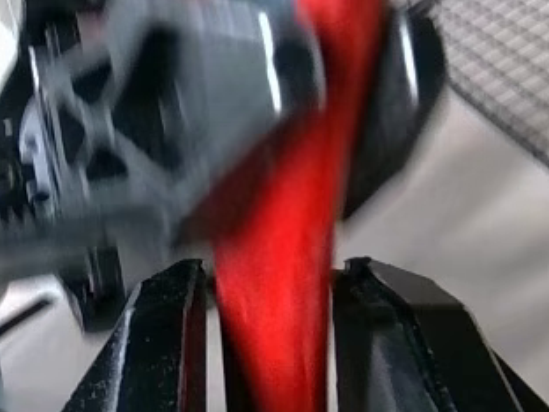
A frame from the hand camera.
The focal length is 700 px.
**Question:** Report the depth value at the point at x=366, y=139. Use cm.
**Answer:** About 6.7 centimetres from the camera.

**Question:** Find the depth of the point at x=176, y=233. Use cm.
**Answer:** Depth: 8.2 centimetres.

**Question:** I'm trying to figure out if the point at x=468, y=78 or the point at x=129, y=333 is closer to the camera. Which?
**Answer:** Closer: the point at x=129, y=333

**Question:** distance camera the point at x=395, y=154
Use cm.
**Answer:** Estimated at 6.7 centimetres.

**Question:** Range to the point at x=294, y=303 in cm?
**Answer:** I'd estimate 7.4 centimetres.

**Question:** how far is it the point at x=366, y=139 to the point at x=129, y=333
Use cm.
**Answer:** It's about 3.2 centimetres.

